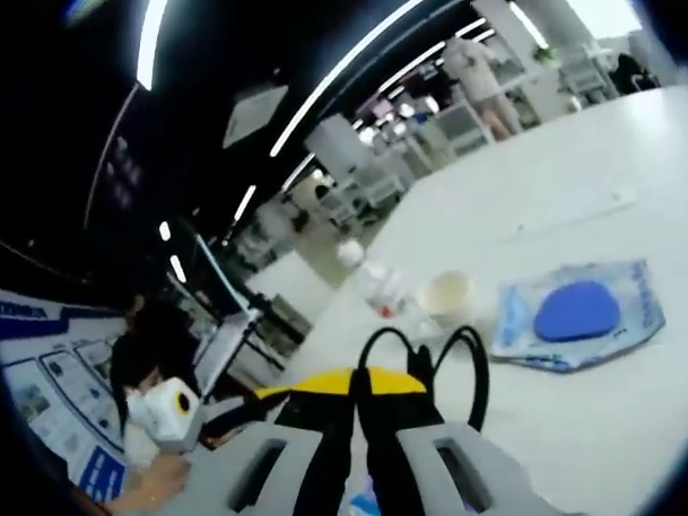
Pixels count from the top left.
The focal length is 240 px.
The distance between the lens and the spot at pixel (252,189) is 513 cm.
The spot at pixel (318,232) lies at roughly 517 cm from the camera.
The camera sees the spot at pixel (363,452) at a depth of 24 cm.
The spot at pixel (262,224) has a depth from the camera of 526 cm.
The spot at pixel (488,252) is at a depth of 37 cm.
